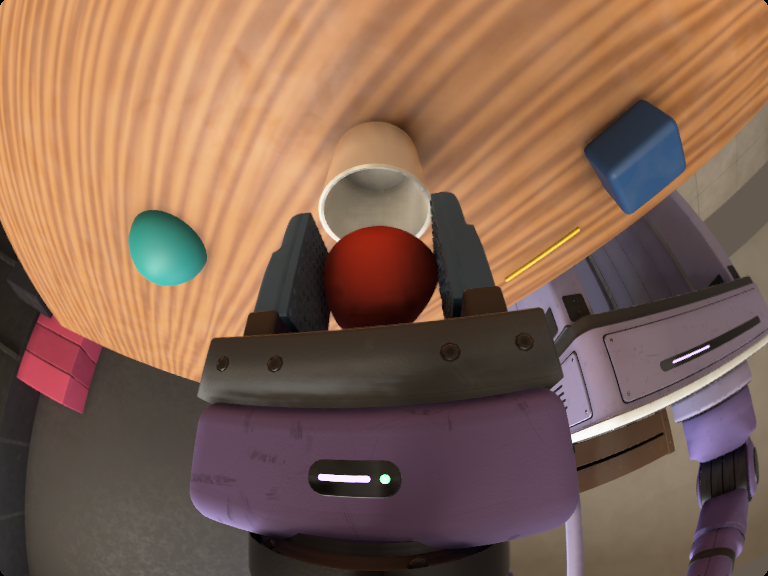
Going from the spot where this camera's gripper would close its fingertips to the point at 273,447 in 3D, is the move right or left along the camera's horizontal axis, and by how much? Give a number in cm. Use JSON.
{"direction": "left", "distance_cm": 2.1}

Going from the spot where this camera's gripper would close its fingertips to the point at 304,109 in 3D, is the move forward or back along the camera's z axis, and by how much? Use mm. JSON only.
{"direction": "forward", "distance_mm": 46}

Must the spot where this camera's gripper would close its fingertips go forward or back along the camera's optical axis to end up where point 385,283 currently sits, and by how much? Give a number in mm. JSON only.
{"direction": "back", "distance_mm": 25}

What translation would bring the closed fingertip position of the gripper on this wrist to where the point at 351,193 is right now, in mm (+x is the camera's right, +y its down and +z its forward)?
(-22, -50, 88)

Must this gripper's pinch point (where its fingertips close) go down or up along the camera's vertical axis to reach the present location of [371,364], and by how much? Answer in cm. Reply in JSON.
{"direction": "down", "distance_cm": 4.2}

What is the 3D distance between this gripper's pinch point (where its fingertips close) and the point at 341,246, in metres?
0.02

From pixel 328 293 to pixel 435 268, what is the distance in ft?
0.15

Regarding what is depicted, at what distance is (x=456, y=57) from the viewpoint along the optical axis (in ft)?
0.48

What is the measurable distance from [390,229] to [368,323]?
0.127 ft

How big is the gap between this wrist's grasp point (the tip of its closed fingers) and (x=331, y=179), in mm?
47

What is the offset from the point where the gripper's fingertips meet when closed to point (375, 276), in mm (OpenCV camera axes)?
(0, 20, -25)

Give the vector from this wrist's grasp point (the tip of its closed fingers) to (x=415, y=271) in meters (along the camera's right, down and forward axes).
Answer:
(0.015, 0.018, -0.020)

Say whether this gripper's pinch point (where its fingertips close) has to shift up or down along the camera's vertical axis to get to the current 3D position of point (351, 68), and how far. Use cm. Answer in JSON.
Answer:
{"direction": "up", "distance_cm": 12.3}

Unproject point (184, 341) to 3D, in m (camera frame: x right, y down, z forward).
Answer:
(-0.406, 0.109, 0.481)

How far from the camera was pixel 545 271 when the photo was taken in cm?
33.0

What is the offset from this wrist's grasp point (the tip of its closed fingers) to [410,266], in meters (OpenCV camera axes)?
(0.013, 0.016, -0.021)

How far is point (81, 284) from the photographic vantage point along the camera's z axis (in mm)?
321

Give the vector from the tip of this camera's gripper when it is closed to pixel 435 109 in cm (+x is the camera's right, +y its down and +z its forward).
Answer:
(4.0, -10.5, 5.0)

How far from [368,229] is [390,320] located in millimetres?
38

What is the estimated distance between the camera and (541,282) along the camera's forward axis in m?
0.35
